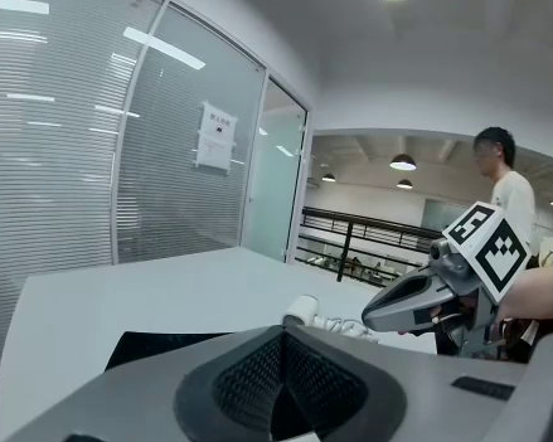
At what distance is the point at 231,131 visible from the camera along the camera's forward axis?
4.799 feet

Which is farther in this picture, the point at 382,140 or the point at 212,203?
the point at 382,140

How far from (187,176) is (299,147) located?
157.0cm

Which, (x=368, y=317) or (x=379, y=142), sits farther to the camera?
(x=379, y=142)

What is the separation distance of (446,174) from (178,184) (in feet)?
18.933

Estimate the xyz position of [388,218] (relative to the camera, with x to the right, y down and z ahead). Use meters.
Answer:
(3.005, -0.096, 4.644)

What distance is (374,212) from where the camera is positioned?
4746mm

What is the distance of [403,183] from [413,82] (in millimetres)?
3213

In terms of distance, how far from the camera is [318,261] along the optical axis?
3.187 metres

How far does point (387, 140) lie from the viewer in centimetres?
367.5

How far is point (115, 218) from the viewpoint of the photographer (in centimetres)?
91.4

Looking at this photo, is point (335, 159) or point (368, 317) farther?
point (335, 159)

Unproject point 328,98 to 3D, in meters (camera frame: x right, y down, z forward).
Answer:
(0.693, -1.702, 2.351)

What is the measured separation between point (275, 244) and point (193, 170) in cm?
130.7

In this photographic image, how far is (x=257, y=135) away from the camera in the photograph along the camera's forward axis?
169.2 centimetres

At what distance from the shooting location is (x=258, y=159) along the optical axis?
1821 mm

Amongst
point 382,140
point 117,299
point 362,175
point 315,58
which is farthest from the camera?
point 362,175

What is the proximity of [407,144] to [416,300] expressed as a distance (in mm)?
4889

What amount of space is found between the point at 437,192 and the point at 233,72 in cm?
523.6

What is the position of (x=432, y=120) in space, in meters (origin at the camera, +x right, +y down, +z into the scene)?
(1.695, -1.146, 1.603)

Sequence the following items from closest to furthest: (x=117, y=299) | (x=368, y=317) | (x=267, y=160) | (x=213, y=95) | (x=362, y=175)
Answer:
(x=368, y=317) < (x=117, y=299) < (x=213, y=95) < (x=267, y=160) < (x=362, y=175)

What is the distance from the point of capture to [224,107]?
1.371m

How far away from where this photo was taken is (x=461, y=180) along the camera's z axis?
11.871 ft
